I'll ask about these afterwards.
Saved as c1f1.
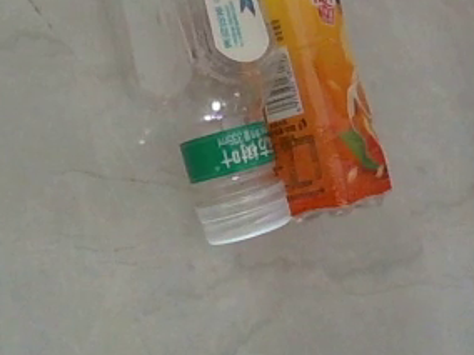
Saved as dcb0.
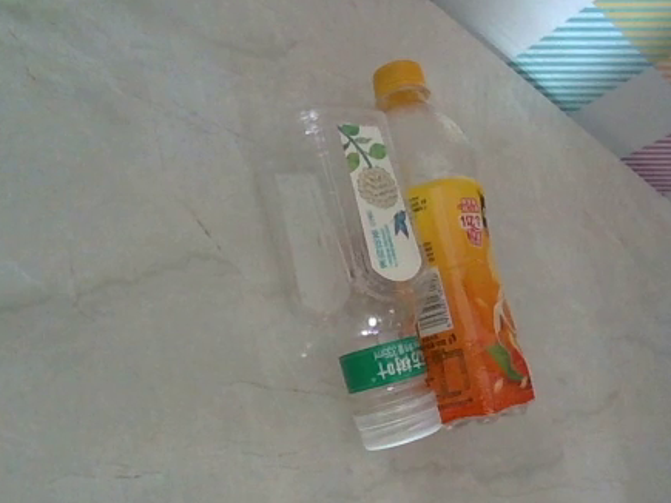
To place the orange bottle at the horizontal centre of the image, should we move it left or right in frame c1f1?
Left.
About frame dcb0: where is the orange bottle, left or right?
Right.
